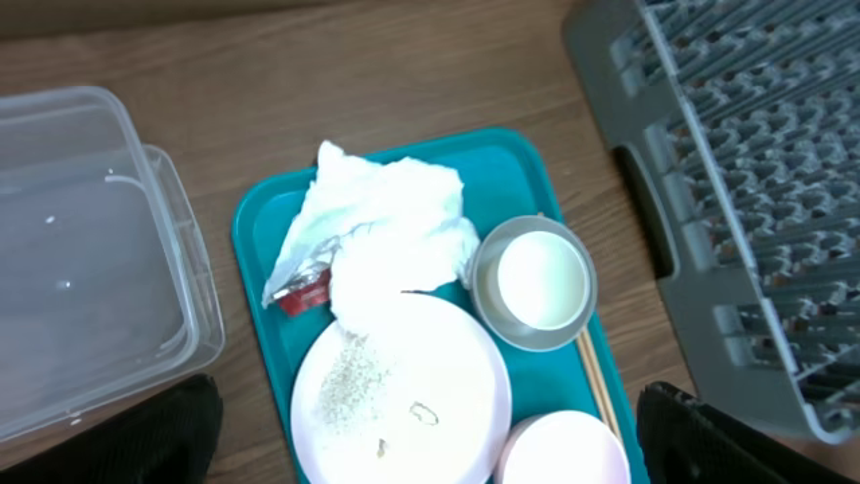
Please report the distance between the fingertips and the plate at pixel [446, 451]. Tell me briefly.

322 mm, roughly.

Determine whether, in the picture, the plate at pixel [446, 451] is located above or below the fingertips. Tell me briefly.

In the picture, the plate at pixel [446, 451] is below the fingertips.

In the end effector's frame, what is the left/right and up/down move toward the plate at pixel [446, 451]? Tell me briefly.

Go 12 mm to the right and 259 mm down.

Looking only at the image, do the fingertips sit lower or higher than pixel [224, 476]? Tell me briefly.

The fingertips are higher in the image.

